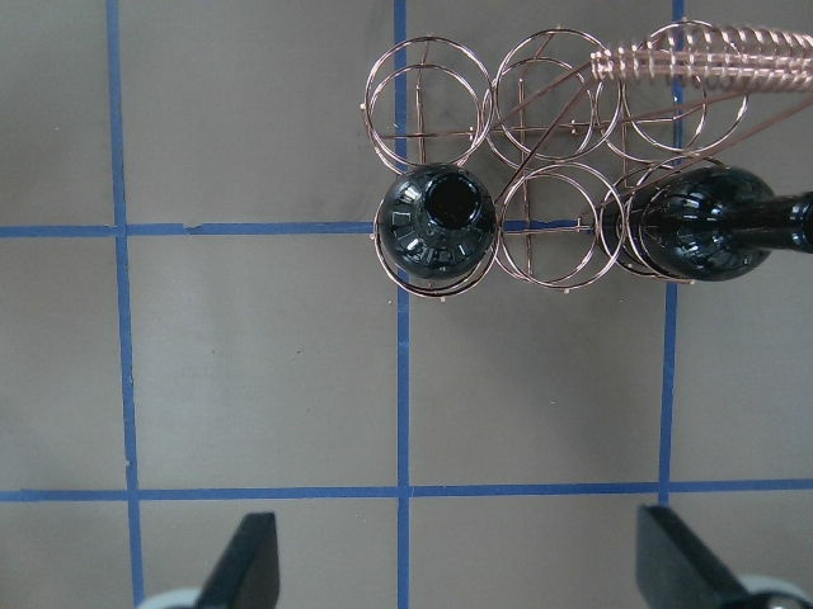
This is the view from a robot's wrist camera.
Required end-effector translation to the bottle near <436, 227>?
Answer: 0.0 centimeters to the left / 8.3 centimeters up / 10.9 centimeters forward
